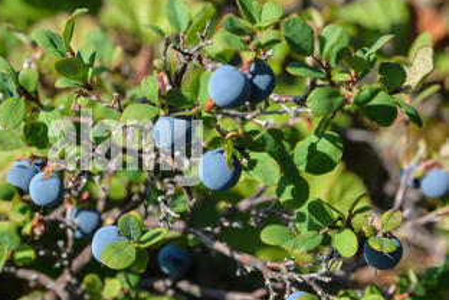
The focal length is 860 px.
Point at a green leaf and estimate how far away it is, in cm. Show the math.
Pixel: (318, 153)
Edge pixels: (295, 162), (343, 142)
Apparent size = sqrt((343 - 295)^2 + (162 - 142)^2) = 52 px
Actual size: about 1.0 cm
Depth = focal length * actual size / apparent size = 860 * 1.0 / 52 = 16.5 cm
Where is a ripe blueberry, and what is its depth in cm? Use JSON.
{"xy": [219, 170], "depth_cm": 16.6}
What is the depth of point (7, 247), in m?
0.202
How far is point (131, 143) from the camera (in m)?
0.183
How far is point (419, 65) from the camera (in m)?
0.173
